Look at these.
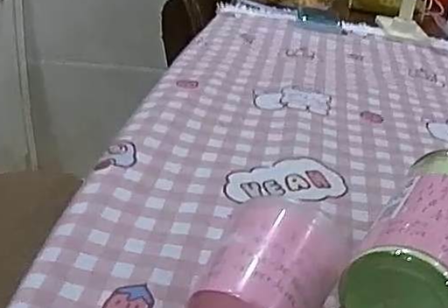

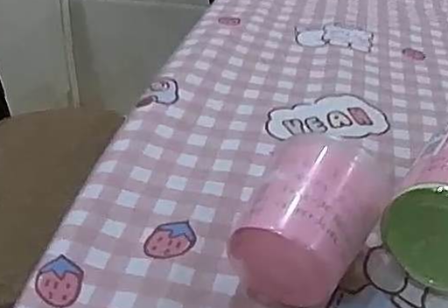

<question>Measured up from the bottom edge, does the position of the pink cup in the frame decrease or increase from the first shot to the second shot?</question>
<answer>increase</answer>
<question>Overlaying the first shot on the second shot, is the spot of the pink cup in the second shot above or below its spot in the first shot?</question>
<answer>above</answer>
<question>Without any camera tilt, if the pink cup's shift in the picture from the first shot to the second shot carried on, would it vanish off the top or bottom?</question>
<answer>top</answer>
